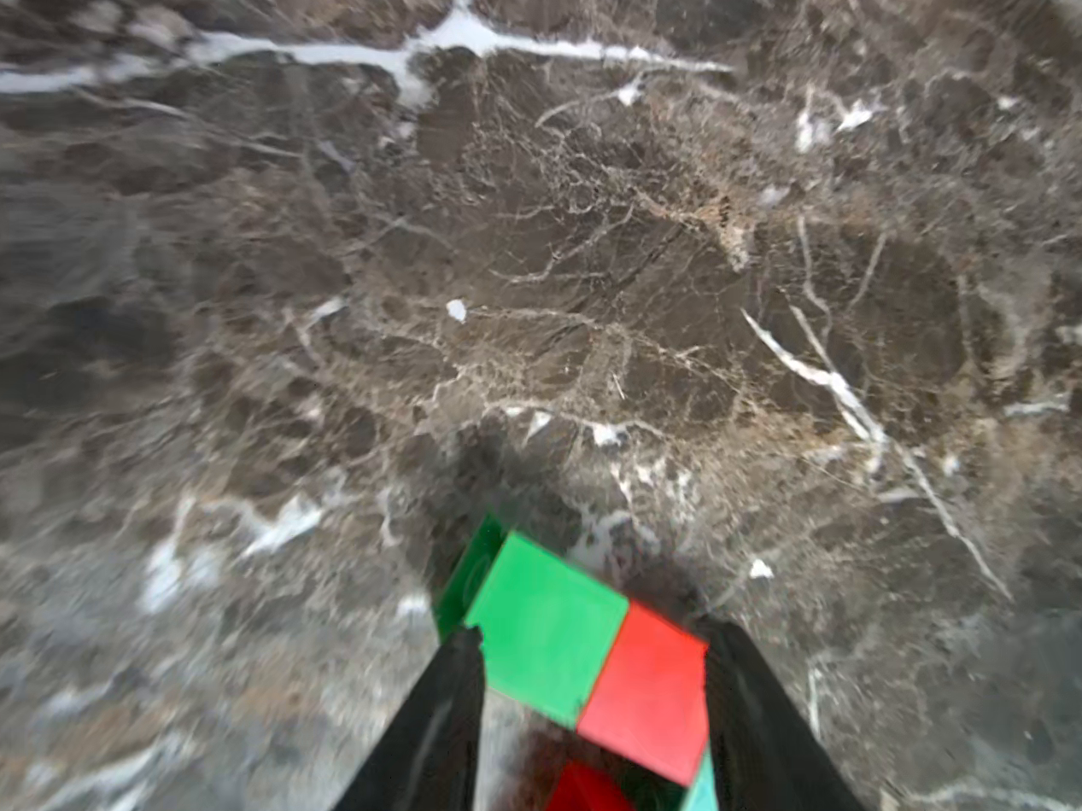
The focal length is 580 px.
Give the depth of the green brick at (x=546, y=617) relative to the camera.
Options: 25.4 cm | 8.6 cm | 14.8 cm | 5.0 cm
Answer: 14.8 cm
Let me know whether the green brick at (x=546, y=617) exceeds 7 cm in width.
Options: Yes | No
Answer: No
